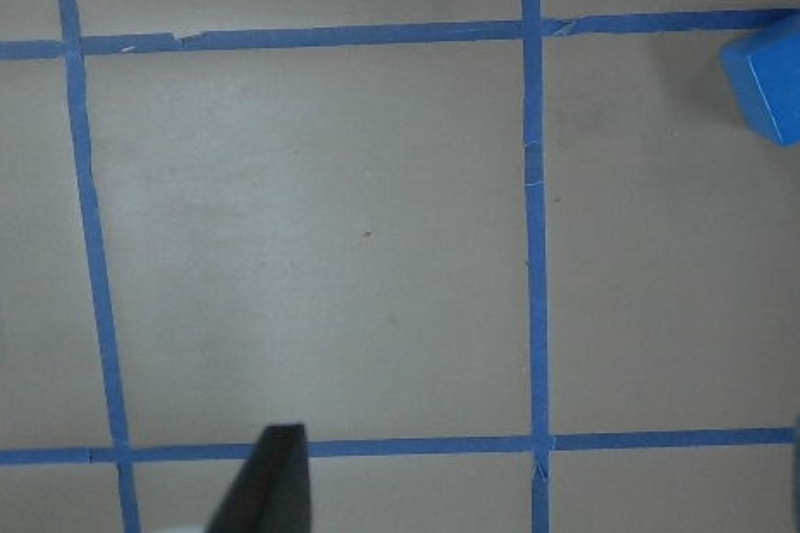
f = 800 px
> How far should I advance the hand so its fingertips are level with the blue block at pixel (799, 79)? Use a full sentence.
The forward distance from the fingertips along the gripper's pointing direction to the blue block at pixel (799, 79) is 224 mm.
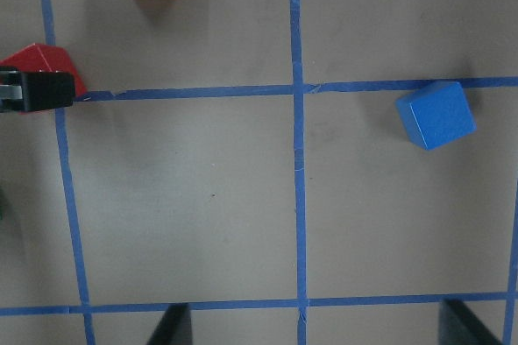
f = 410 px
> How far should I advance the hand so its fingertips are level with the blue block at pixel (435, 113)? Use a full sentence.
The forward distance from the fingertips along the gripper's pointing direction to the blue block at pixel (435, 113) is 219 mm.
